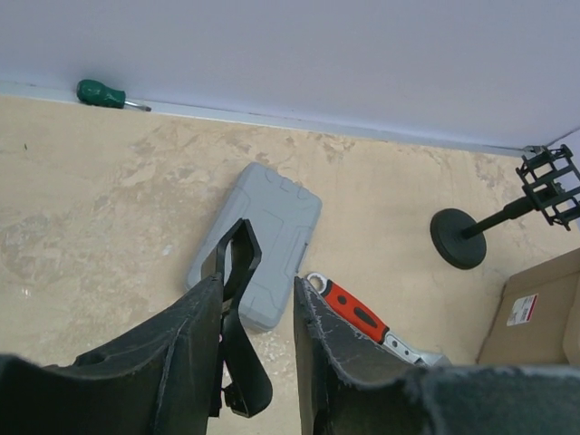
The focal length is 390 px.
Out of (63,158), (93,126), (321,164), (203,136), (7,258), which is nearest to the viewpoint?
(7,258)

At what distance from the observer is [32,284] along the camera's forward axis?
397 mm

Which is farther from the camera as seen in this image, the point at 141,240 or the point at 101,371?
the point at 141,240

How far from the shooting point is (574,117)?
818mm

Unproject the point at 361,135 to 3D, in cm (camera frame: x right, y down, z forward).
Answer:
(12.6, -14.6, 69.8)

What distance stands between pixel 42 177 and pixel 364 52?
453 millimetres

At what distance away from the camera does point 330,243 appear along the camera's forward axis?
570mm

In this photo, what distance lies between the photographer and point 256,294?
1.443ft

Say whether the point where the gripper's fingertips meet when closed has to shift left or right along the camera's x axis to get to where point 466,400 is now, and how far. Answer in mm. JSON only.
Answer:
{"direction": "right", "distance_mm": 27}

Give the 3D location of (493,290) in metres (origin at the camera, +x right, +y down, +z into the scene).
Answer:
(0.343, 0.123, 0.661)

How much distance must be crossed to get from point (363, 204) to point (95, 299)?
16.03 inches

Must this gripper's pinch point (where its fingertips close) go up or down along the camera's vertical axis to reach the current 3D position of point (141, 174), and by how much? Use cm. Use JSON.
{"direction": "up", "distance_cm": 8.1}

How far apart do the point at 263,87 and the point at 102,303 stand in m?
0.375

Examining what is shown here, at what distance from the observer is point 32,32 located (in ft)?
1.446

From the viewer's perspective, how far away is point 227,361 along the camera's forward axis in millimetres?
145

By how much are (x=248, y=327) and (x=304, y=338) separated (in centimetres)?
37.4

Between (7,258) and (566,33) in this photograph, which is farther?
(566,33)

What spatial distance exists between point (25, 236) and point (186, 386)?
424 millimetres

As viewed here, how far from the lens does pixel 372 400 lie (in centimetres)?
4.4

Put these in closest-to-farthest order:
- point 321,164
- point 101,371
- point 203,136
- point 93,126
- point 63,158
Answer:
1. point 101,371
2. point 63,158
3. point 93,126
4. point 203,136
5. point 321,164

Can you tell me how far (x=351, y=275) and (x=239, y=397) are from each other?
16.83 inches

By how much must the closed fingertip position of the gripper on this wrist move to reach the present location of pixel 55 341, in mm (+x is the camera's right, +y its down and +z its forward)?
(-226, 100, 236)

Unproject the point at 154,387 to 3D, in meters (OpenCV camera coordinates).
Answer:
(-0.023, 0.029, 0.064)

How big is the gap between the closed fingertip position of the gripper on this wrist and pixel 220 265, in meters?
0.023

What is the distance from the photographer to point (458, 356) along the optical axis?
0.574m

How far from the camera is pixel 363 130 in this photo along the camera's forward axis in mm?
708

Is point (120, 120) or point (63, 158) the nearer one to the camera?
point (63, 158)
